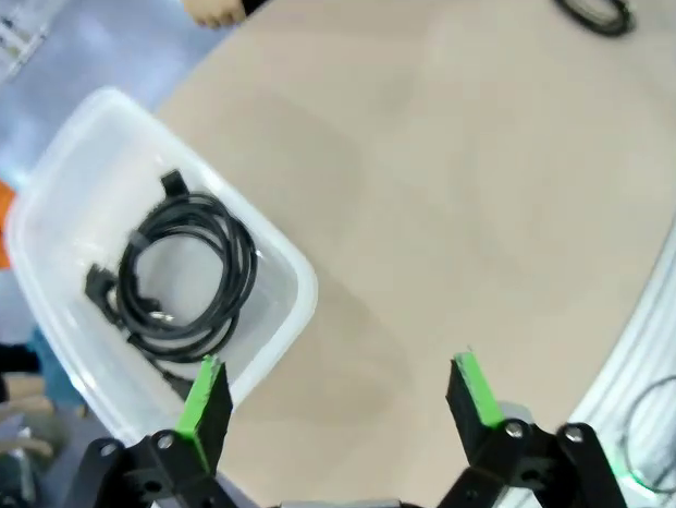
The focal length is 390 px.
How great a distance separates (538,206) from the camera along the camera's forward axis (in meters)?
0.366

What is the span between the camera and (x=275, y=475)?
1.137 feet

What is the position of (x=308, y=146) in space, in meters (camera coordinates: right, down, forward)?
(-0.032, -0.116, 0.417)

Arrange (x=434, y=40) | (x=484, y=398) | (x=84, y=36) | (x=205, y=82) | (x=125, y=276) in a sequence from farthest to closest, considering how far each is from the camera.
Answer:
(x=84, y=36) > (x=205, y=82) > (x=434, y=40) > (x=125, y=276) > (x=484, y=398)

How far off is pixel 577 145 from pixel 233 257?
0.385 metres

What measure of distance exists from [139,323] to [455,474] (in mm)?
333

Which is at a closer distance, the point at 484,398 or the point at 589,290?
the point at 484,398

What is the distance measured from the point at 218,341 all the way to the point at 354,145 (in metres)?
0.243

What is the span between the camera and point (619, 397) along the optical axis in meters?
0.434

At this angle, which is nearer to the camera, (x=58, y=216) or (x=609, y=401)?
(x=58, y=216)

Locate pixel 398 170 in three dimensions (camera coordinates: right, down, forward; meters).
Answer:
(0.062, -0.086, 0.396)

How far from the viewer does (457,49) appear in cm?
41.9

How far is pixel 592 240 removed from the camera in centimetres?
35.0

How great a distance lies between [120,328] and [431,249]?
326mm

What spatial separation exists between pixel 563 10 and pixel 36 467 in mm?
2439

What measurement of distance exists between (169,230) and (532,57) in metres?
0.472

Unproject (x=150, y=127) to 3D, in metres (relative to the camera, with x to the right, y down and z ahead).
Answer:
(-0.172, -0.117, 0.322)

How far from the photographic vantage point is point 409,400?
346 mm

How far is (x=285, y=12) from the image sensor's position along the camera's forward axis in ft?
1.538

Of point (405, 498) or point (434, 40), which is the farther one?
point (434, 40)

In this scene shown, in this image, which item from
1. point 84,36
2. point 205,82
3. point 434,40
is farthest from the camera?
point 84,36

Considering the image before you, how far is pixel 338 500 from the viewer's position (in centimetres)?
33.3

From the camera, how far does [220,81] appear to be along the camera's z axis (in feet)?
1.498
